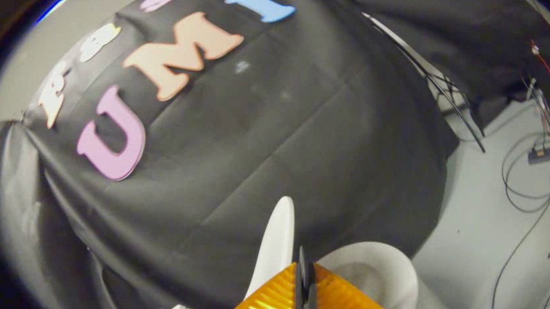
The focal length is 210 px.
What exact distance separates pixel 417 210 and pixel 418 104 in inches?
17.38

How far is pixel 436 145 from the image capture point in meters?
0.620

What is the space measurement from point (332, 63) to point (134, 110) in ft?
2.243

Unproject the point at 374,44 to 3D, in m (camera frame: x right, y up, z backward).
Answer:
(0.348, 0.486, -0.632)

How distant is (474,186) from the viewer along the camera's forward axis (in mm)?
468

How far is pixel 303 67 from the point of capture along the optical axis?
610 mm

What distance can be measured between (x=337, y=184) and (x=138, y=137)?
0.651 m

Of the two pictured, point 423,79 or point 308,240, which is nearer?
point 308,240

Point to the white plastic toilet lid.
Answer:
[276, 243]

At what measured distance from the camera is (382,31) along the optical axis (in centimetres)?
67.4

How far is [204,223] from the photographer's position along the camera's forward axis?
0.566 metres

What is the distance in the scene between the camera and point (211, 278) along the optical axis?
0.553 metres

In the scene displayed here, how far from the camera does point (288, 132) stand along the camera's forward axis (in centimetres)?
58.4

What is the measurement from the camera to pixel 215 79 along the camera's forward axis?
60.9cm

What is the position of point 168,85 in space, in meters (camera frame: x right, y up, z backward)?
(-0.360, 0.264, -0.609)

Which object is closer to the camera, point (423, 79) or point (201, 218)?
point (201, 218)

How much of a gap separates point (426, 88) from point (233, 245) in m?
0.967

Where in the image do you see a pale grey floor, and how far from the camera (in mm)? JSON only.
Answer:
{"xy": [473, 238], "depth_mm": 328}

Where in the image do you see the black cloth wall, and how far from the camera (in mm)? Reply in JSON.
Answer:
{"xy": [287, 145], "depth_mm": 580}
